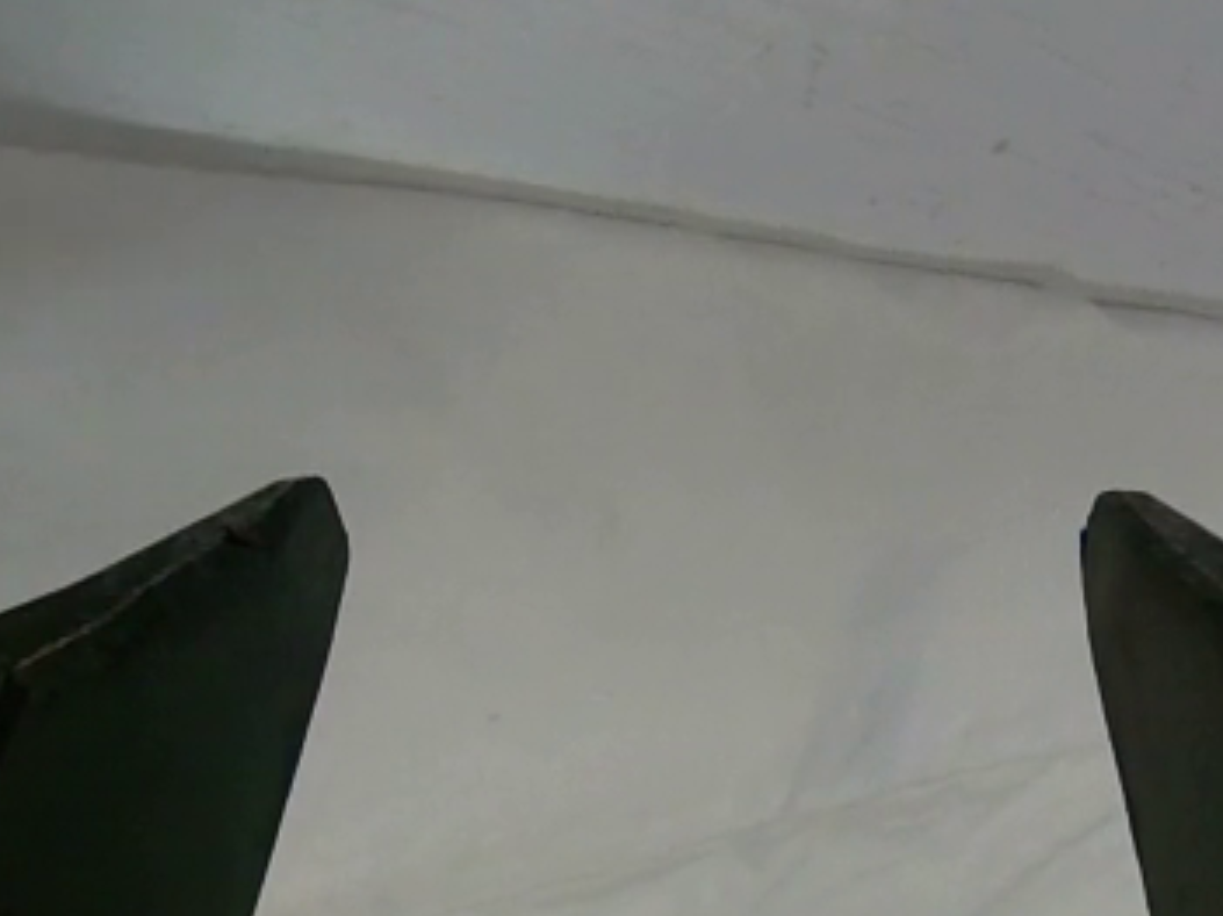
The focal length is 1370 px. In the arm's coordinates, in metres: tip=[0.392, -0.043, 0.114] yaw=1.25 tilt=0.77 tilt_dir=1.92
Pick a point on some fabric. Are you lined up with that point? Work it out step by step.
Fabric: at (705, 802)
Going straight down, the gripper lands at: (375, 274)
Gap right in the image ≈ 0.062 m
Gap up in the image ≈ -0.144 m
Image right, in the arm's axes = (cos(yaw), sin(yaw)) = (cos(1.25), sin(1.25)) = (0.315, 0.949)
Image up, in the arm's axes = (-sin(yaw), cos(yaw)) = (-0.949, 0.315)
Move = gap right · image right + gap up · image up = 0.062 · (0.315, 0.949) + (-0.144) · (-0.949, 0.315) = (0.156, 0.013) m
Goal = tip + move = (0.392, -0.043) + (0.156, 0.013) = (0.548, -0.030) m
Length of the move = √(0.156² + 0.013²) = 0.157 m
Lined up (within 0.02 m)? 0.157 ≥ 0.02, so no
